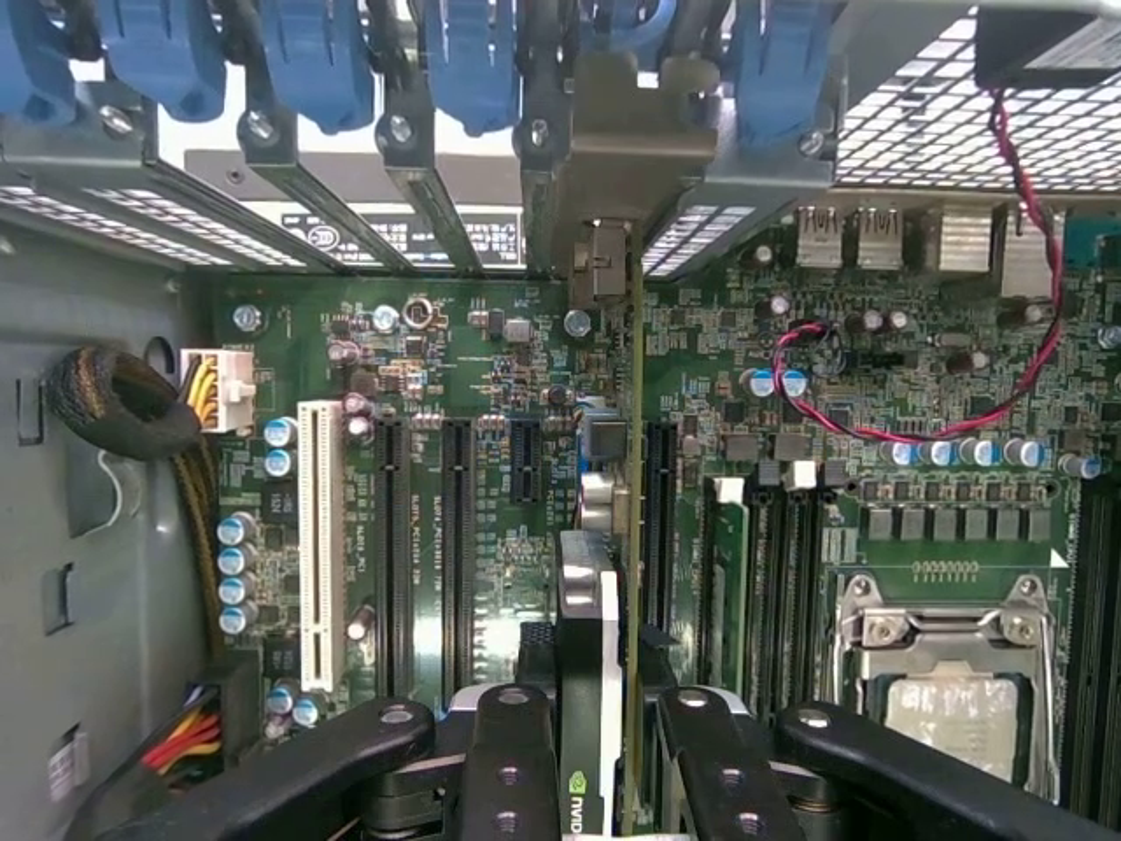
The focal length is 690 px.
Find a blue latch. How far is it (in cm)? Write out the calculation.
Location: (316, 60)
Edge pixels: (269, 73), (367, 52)
Span in the image = sqrt((367 - 269)^2 + (73 - 52)^2) = 100 px
Physical span: about 1.3 cm
Depth = focal length * physical span / span in the image = 690 * 1.3 / 100 = 9.0 cm
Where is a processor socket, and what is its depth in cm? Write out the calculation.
Location: (944, 684)
Edge pixels: (829, 687), (1053, 687)
Span in the image = 1053 - 829 = 224 px
Physical span: about 7.3 cm
Depth = focal length * physical span / span in the image = 690 * 7.3 / 224 = 22.5 cm
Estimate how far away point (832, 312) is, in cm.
21.3
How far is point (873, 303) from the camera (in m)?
0.213
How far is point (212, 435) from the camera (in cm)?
20.8
